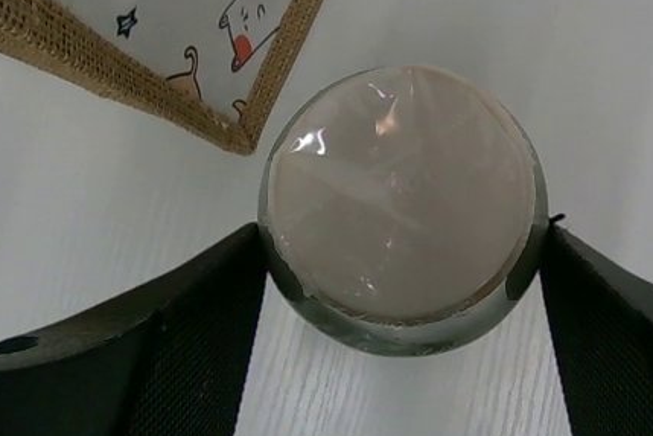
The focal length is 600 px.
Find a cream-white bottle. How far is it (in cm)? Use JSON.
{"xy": [401, 197], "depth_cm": 13.1}
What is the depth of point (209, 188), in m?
0.26
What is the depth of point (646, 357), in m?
0.08
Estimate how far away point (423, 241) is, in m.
0.13
